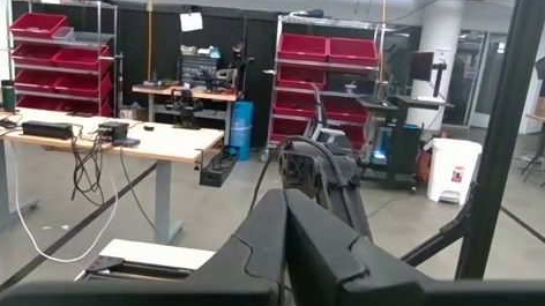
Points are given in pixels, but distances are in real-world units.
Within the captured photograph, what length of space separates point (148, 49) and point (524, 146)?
556.9 centimetres

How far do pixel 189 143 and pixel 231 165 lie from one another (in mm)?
337

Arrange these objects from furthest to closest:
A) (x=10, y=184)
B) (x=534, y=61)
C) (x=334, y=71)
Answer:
(x=334, y=71)
(x=10, y=184)
(x=534, y=61)

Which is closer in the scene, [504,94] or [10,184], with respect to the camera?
[504,94]

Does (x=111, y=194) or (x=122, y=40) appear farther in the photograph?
(x=122, y=40)

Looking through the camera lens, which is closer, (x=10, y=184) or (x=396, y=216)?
(x=10, y=184)

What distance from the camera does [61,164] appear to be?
13.031ft

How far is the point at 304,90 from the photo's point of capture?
4.822 m

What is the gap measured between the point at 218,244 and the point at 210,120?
2.522 meters

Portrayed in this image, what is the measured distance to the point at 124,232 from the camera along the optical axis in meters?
2.737

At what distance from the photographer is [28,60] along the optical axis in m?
4.878

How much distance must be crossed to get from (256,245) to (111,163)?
13.794ft

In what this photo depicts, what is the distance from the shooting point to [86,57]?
4.929 metres

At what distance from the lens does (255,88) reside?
202.16 inches

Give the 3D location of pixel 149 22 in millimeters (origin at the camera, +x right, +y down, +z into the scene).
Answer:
(-1727, -1829, 5092)

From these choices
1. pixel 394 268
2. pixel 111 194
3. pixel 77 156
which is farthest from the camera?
pixel 111 194

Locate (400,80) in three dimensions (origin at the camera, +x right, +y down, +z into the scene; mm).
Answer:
(1516, -871, 4522)

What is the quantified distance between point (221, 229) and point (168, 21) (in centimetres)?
345.3

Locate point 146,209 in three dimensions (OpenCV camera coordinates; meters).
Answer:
(-1.087, 0.484, 3.156)

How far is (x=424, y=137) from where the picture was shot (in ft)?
14.036

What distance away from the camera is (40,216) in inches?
112.24

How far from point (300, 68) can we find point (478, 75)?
2.487m

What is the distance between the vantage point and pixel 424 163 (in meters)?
4.280
